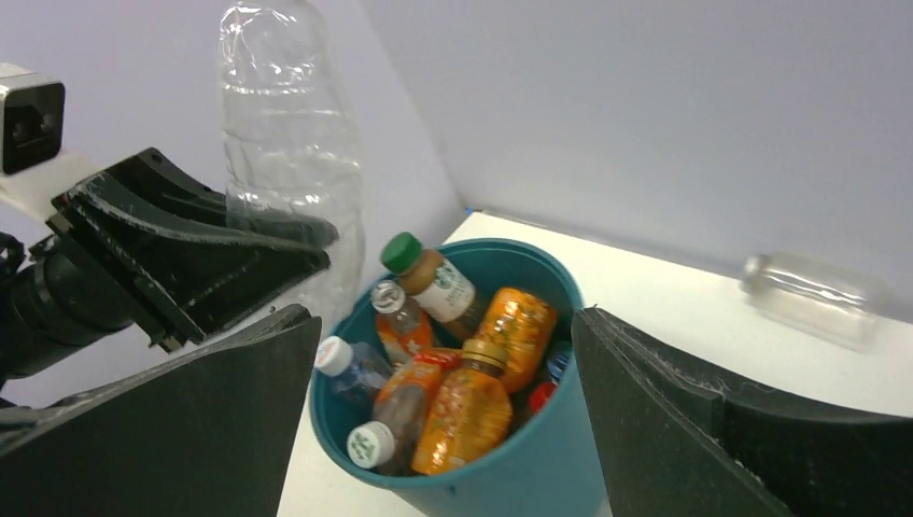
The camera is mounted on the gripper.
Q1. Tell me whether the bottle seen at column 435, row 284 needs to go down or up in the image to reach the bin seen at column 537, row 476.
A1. down

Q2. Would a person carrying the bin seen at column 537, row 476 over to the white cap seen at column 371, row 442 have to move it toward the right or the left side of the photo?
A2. left

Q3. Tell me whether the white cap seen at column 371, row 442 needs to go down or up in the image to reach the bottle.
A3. up

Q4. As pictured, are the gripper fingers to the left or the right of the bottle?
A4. right

